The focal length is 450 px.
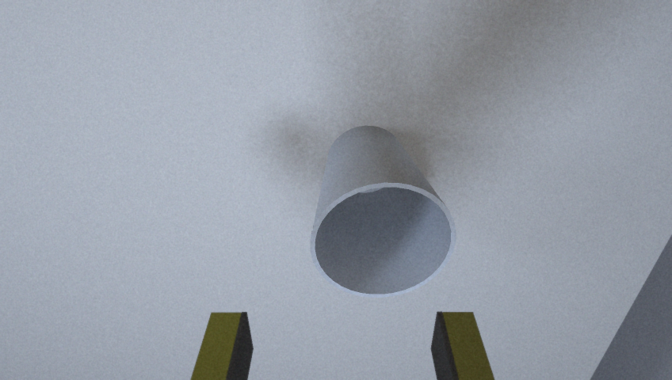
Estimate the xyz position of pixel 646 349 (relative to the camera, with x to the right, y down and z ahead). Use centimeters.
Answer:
(50.7, 26.1, 72.7)

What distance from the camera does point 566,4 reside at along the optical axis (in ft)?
0.989

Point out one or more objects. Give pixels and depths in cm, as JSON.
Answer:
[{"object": "cup", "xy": [379, 221], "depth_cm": 34.2}]

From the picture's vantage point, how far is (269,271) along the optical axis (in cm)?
41.7

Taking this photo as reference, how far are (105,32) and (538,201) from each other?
1.186 feet

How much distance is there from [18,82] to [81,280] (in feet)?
0.619

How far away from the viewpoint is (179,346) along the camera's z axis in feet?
1.532

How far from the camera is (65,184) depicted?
359mm

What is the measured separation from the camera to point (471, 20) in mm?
305

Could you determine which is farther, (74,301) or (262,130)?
(74,301)

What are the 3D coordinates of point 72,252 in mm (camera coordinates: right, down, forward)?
(-234, 56, 396)

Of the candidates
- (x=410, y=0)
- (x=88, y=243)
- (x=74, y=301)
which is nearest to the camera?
(x=410, y=0)

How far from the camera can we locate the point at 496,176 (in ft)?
1.220

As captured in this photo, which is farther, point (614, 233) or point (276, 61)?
point (614, 233)

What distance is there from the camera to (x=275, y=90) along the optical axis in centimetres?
32.5

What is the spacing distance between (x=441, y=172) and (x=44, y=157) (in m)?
0.314

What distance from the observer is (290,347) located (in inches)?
18.70

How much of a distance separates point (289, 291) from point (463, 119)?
227mm
